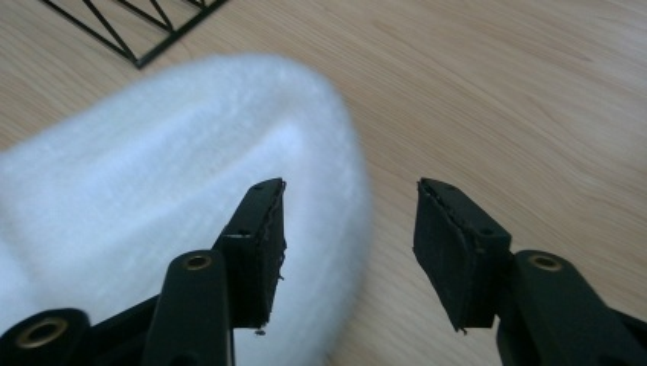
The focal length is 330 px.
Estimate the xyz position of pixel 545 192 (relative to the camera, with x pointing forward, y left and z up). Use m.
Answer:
(0.186, -0.126, -0.006)

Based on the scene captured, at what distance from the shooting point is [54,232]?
0.165m

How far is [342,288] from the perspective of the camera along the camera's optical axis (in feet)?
0.534

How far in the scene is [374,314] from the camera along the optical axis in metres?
0.158

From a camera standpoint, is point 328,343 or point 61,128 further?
point 61,128

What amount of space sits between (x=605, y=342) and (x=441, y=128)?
0.166m

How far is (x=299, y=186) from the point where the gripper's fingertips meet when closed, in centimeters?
7.5

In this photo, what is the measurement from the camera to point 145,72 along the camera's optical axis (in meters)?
0.214

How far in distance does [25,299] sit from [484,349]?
0.702 feet

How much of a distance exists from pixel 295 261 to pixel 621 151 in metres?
0.204

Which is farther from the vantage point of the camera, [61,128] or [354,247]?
[61,128]

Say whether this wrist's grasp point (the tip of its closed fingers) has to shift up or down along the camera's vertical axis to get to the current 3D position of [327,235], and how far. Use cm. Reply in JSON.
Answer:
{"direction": "down", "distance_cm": 2.1}

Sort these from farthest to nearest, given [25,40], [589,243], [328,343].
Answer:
[25,40]
[589,243]
[328,343]

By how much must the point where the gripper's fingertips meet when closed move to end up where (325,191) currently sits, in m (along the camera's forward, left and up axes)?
(0.071, 0.007, 0.002)

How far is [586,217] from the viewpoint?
0.181 metres

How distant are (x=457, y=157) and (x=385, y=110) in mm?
51

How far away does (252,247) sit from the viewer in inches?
2.77

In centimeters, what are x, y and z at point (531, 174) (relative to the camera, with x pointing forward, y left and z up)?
(19.0, -12.1, 0.5)

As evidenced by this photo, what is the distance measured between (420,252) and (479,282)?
0.027m

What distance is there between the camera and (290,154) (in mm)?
191

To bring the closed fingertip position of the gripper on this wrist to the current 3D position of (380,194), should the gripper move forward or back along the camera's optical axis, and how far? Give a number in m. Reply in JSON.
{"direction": "forward", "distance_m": 0.071}

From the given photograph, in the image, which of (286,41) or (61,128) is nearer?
(61,128)

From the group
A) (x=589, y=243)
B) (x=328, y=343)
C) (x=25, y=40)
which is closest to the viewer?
(x=328, y=343)

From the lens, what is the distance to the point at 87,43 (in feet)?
0.731

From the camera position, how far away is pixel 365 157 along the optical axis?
0.192 m

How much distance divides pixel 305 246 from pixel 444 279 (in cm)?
9.8

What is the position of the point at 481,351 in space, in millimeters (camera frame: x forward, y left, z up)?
(153, -74, -79)
